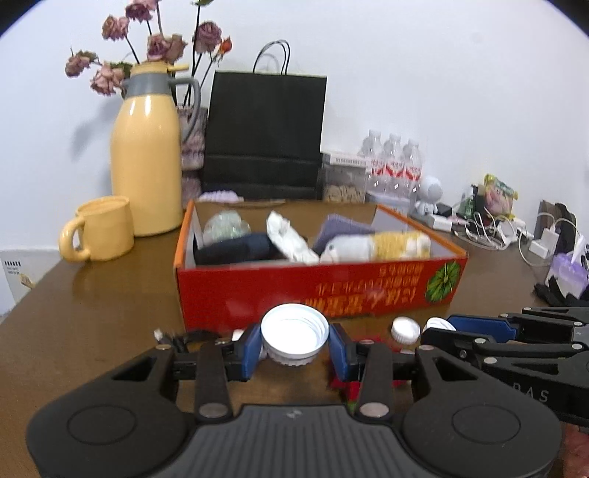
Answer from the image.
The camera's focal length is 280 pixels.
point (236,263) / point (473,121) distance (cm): 87
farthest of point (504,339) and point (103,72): point (103,72)
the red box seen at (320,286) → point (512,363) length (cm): 17
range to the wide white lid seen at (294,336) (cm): 15
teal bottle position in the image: Not found.
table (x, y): (92,330)
